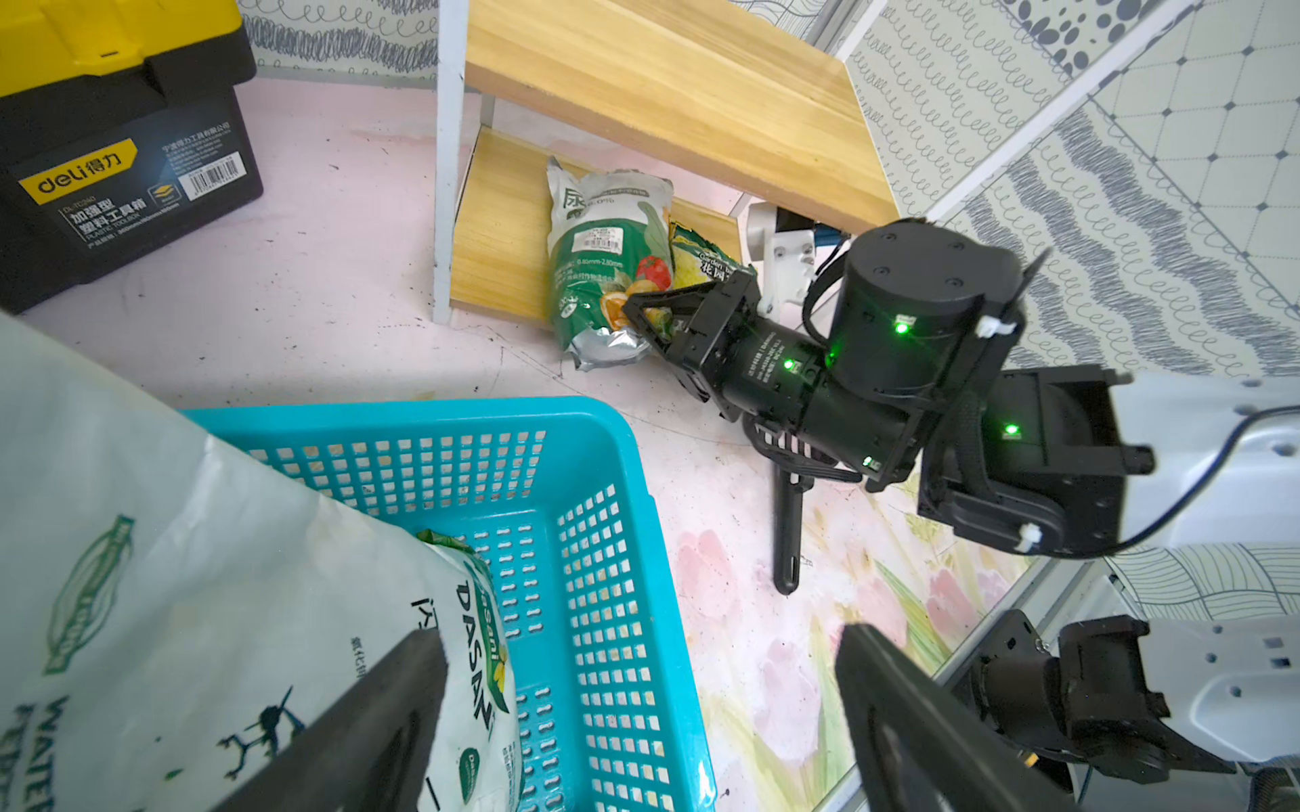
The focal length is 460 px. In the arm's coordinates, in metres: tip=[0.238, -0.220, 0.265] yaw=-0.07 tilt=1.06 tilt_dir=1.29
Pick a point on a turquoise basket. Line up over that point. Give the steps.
Turquoise basket: pixel (422, 412)
Going straight down, the gripper lands at: (519, 680)
Error right in the image ≈ -0.073 m
Error up in the image ≈ 0.113 m
Image right, in the arm's axes = (cos(yaw), sin(yaw)) = (cos(-0.07), sin(-0.07)) = (0.998, -0.070)
Image up, in the arm's axes = (-sin(yaw), cos(yaw)) = (0.070, 0.998)
Move = error right · image right + error up · image up = -0.073 · (0.998, -0.070) + 0.113 · (0.070, 0.998) = (-0.065, 0.118) m
Goal = tip + move = (0.238, -0.220) + (-0.065, 0.118) = (0.173, -0.102) m
Distance to move = √((-0.065)² + 0.118²) = 0.135 m
Lined up before the move (within 0.02 m)? 0.135 ≥ 0.02, so no
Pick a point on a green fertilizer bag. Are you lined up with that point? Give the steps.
Green fertilizer bag: pixel (609, 260)
Going straight down, the gripper lands at: (519, 680)
Error right in the image ≈ 0.027 m
Error up in the image ≈ 0.265 m
Image right, in the arm's axes = (cos(yaw), sin(yaw)) = (cos(-0.07), sin(-0.07)) = (0.998, -0.070)
Image up, in the arm's axes = (-sin(yaw), cos(yaw)) = (0.070, 0.998)
Move = error right · image right + error up · image up = 0.027 · (0.998, -0.070) + 0.265 · (0.070, 0.998) = (0.045, 0.263) m
Goal = tip + move = (0.238, -0.220) + (0.045, 0.263) = (0.283, 0.043) m
Distance to move = √(0.045² + 0.263²) = 0.267 m
Lined up (within 0.02 m)? 0.267 ≥ 0.02, so no
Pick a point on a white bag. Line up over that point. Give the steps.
White bag: pixel (210, 561)
Going straight down, the gripper lands at: (519, 680)
Error right in the image ≈ -0.105 m
Error up in the image ≈ 0.023 m
Image right, in the arm's axes = (cos(yaw), sin(yaw)) = (cos(-0.07), sin(-0.07)) = (0.998, -0.070)
Image up, in the arm's axes = (-sin(yaw), cos(yaw)) = (0.070, 0.998)
Move = error right · image right + error up · image up = -0.105 · (0.998, -0.070) + 0.023 · (0.070, 0.998) = (-0.103, 0.030) m
Goal = tip + move = (0.238, -0.220) + (-0.103, 0.030) = (0.135, -0.190) m
Distance to move = √((-0.103)² + 0.030²) = 0.107 m
Lined up before the move (within 0.02 m)? 0.107 ≥ 0.02, so no
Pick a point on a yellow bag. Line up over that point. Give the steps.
Yellow bag: pixel (701, 256)
Going straight down, the gripper lands at: (519, 680)
Error right in the image ≈ 0.126 m
Error up in the image ≈ 0.336 m
Image right, in the arm's axes = (cos(yaw), sin(yaw)) = (cos(-0.07), sin(-0.07)) = (0.998, -0.070)
Image up, in the arm's axes = (-sin(yaw), cos(yaw)) = (0.070, 0.998)
Move = error right · image right + error up · image up = 0.126 · (0.998, -0.070) + 0.336 · (0.070, 0.998) = (0.149, 0.327) m
Goal = tip + move = (0.238, -0.220) + (0.149, 0.327) = (0.387, 0.107) m
Distance to move = √(0.149² + 0.327²) = 0.359 m
Lined up before the move (within 0.02 m)? 0.359 ≥ 0.02, so no
